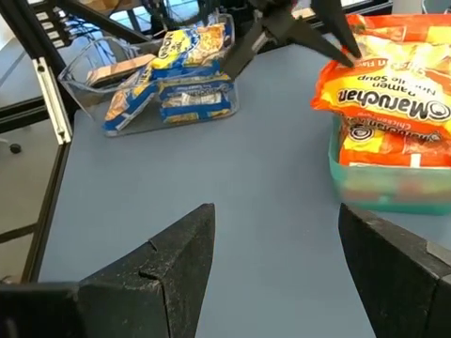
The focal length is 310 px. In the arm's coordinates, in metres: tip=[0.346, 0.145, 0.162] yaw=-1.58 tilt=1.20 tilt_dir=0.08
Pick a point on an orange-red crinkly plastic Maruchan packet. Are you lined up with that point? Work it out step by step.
Orange-red crinkly plastic Maruchan packet: pixel (400, 92)
Spot straight below the gripper: below the image
Error right in the image ≈ 0.103 m
Error up in the image ≈ 0.170 m
Image right, in the arm's axes = (cos(yaw), sin(yaw)) = (cos(-1.58), sin(-1.58)) = (-0.009, -1.000)
Image up, in the arm's axes = (-sin(yaw), cos(yaw)) = (1.000, -0.009)
Move = error right · image right + error up · image up = 0.103 · (-0.009, -1.000) + 0.170 · (1.000, -0.009) = (0.169, -0.105) m
New position = tip + move = (0.346, 0.145) + (0.169, -0.105) = (0.515, 0.040) m
Distance to move = √(0.169² + (-0.105)²) = 0.199 m
Lined up (within 0.02 m)? 0.199 ≥ 0.02, so no
